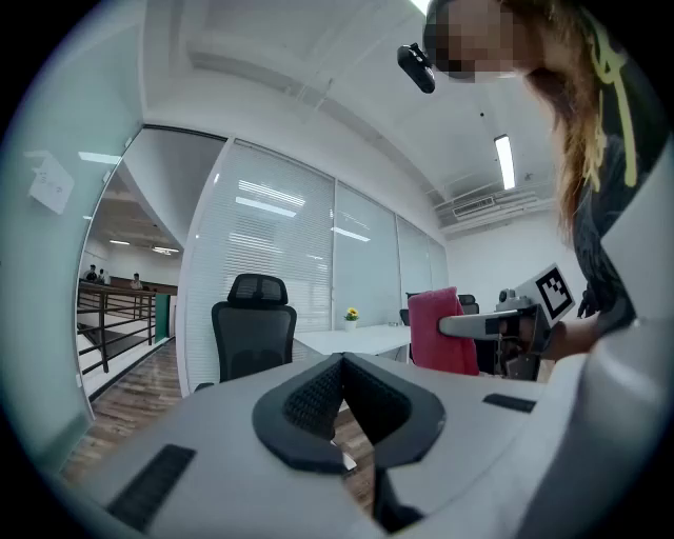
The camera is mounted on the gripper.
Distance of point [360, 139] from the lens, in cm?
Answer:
Roughly 207.0 cm from the viewpoint.
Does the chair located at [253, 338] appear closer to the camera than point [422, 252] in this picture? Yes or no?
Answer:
yes
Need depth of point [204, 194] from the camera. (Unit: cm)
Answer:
84.3 cm or so.
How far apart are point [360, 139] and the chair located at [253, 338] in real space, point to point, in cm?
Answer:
I'd say 289.2 cm.
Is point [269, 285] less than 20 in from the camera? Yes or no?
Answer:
no
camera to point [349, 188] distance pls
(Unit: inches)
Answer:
The camera is 67.9 in from point [349, 188].
